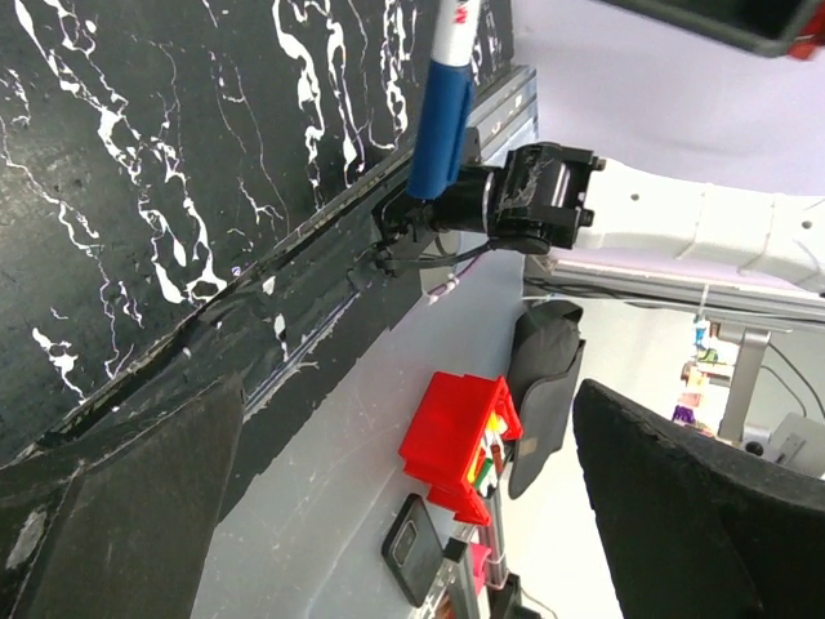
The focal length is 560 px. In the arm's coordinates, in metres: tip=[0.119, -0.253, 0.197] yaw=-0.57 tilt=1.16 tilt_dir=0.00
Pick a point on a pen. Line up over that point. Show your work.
Pen: pixel (450, 87)
Going straight down, the gripper lands at: (16, 288)
Error right in the image ~ 0.030 m
Error up in the image ~ 0.075 m
Image right, in the arm's axes = (cos(yaw), sin(yaw)) = (cos(-0.57), sin(-0.57)) = (0.842, -0.540)
Image up, in the arm's axes = (-sin(yaw), cos(yaw)) = (0.540, 0.842)
Move = error right * image right + error up * image up = 0.030 * (0.842, -0.540) + 0.075 * (0.540, 0.842) = (0.066, 0.047) m
Goal = tip + move = (0.119, -0.253) + (0.066, 0.047) = (0.185, -0.206) m
Distance to move = sqrt(0.066**2 + 0.047**2) = 0.081 m
Lined up before moving (within 0.02 m)? 0.081 >= 0.02, so no
